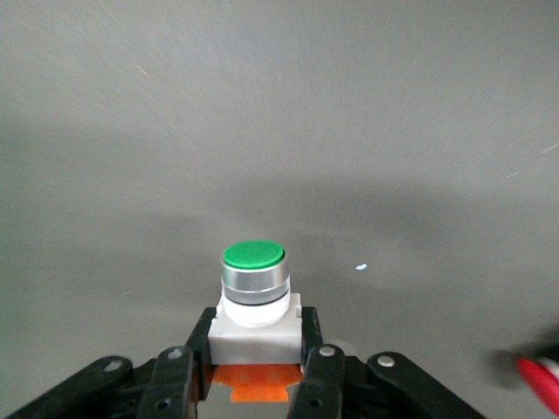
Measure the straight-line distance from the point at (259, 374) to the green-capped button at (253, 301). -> About 0.033 metres.
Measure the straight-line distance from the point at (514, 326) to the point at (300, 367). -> About 0.175 metres.
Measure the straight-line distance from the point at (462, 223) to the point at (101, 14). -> About 0.242 metres.
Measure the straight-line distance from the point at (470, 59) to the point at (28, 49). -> About 0.246 metres.
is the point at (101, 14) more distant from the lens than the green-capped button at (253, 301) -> Yes.
